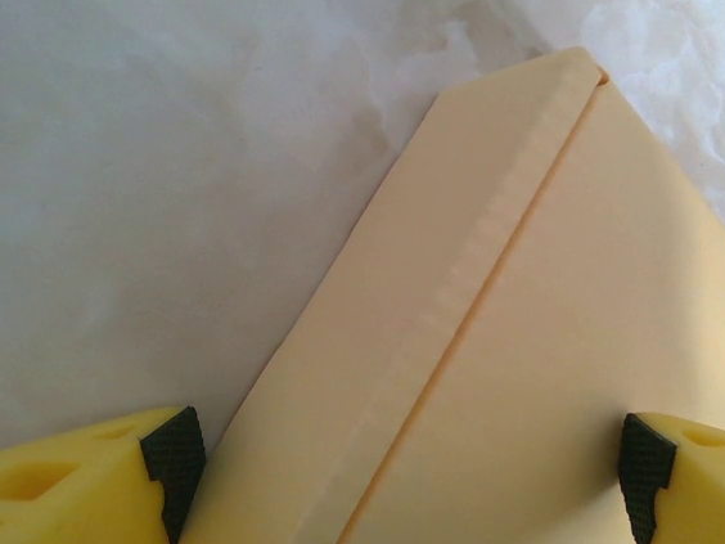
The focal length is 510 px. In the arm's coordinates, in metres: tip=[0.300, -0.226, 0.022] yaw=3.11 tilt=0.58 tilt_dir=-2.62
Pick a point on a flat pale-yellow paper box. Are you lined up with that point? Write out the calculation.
Flat pale-yellow paper box: at (541, 324)
Where the gripper would land: (407, 434)
Gap right in the picture ≈ 0.013 m
Gap up in the picture ≈ 0.025 m
Picture right, in the arm's axes = (cos(yaw), sin(yaw)) = (cos(3.11), sin(3.11)) = (-1.000, 0.032)
Picture up, in the arm's axes = (-sin(yaw), cos(yaw)) = (-0.032, -1.000)
Move = gap right × picture right + gap up × picture up = 0.013 × (-1.000, 0.032) + 0.025 × (-0.032, -1.000) = (-0.014, -0.025) m
Target = tip + move = (0.300, -0.226) + (-0.014, -0.025) = (0.286, -0.251) m
Distance to move = √((-0.014)² + (-0.025)²) = 0.029 m
Lined up (within 0.02 m)? 0.029 ≥ 0.02, so no
